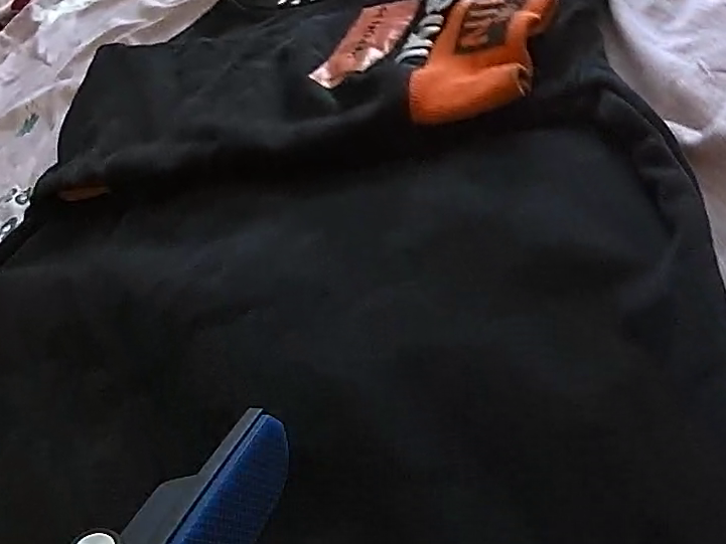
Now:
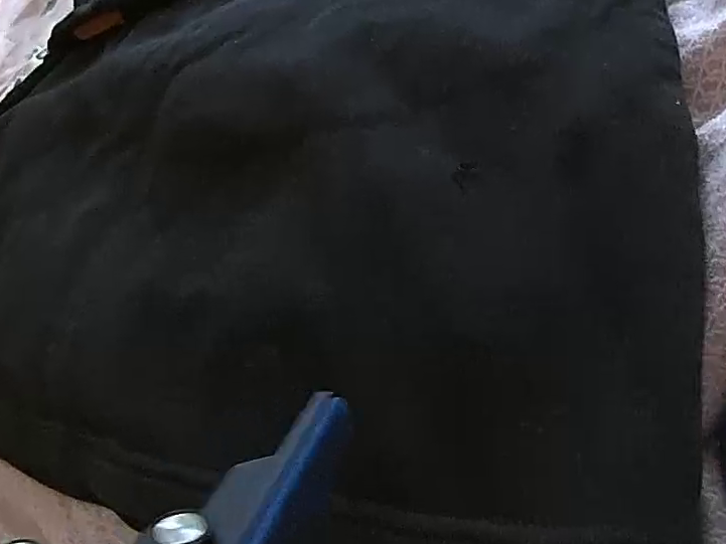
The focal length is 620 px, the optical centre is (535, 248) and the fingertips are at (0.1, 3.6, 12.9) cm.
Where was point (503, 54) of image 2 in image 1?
[574, 414]
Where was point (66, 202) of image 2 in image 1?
[70, 438]
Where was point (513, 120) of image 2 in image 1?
[591, 500]
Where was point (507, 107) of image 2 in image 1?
[584, 483]
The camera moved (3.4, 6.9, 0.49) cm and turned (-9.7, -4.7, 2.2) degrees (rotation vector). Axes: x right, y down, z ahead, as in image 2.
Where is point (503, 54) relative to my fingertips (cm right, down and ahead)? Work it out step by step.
Match in image 1: (574, 414)
Lens distortion: small
Without the rotation = (574, 414) rotated by (9.7, 4.7, -2.2) degrees = (628, 304)
Disparity in y = 304 - 54 = 250 px
Pixels from centre = 304 - 248 = 56 px
Depth = (focal length * move down - pixels from centre * move ahead) / disparity = (620 * 6.9 - 56 * 0.49) / 250 = (4278 - 27.44) / 250 = 4250.56 / 250 = 17.0 cm
Right of the camera ≈ -0.9 cm
Down from the camera ≈ -5.5 cm
Offset = (right, down, depth) - fingertips = (-0.9, -5.5, 17.0) - (0.1, 3.6, 12.9) = (-1.0, -9.1, 4.1) cm
Between the fingers? no
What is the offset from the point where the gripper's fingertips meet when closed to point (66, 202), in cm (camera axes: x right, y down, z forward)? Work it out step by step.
Match in image 1: (70, 438)
Lens distortion: too large to triangulate
Depth by eye ≈ 21.2 cm
Right of the camera ≈ -20.4 cm
Down from the camera ≈ -2.0 cm
Offset = (right, down, depth) - fingertips = (-20.4, -2.0, 21.2) - (0.1, 3.6, 12.9) = (-20.5, -5.6, 8.3) cm
Between the fingers? no
